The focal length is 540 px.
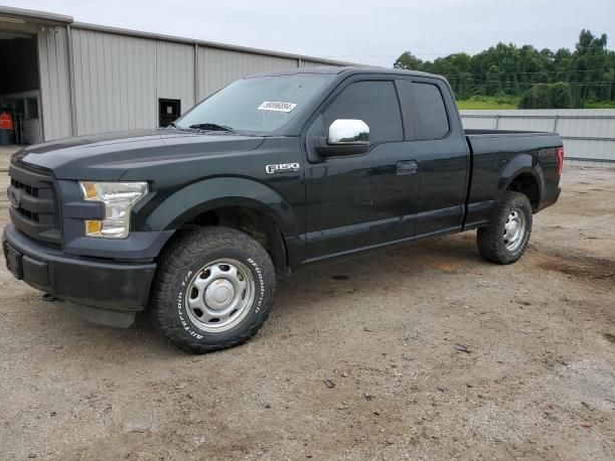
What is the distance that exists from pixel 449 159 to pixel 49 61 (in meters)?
16.6

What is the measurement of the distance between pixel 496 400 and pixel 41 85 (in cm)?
1828

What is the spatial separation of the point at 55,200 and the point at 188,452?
1.68 meters

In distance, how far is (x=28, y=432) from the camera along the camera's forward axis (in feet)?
8.69

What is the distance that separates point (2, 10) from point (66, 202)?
1636cm

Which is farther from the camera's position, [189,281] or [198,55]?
[198,55]

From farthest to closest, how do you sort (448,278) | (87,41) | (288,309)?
1. (87,41)
2. (448,278)
3. (288,309)

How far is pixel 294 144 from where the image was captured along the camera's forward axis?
12.5 ft

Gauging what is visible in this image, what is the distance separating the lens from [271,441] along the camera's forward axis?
264 centimetres

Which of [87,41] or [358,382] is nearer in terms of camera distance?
[358,382]

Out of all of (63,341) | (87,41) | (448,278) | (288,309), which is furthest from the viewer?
(87,41)

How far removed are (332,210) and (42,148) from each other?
6.75 ft

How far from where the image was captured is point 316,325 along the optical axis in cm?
412

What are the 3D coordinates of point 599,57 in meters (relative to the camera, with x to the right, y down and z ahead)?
(40.24, -23.80, 74.66)

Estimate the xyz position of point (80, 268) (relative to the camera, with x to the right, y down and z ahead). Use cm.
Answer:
(-131, 22, 309)

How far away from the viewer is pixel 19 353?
348cm

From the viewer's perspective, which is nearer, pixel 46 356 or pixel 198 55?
pixel 46 356

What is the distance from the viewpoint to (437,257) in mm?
6319

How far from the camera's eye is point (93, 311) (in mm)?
3287

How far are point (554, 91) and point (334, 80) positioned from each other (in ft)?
239

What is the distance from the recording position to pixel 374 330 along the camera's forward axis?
159 inches

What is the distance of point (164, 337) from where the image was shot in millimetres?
3396

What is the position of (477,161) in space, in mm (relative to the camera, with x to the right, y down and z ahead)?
(1663, -674, 5284)
